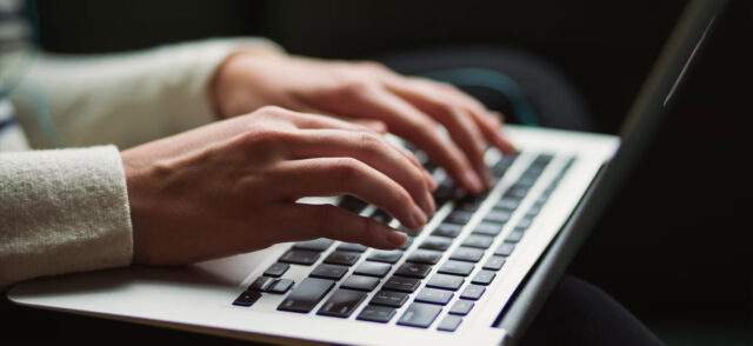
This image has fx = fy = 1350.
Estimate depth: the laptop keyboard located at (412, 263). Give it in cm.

79.5 cm

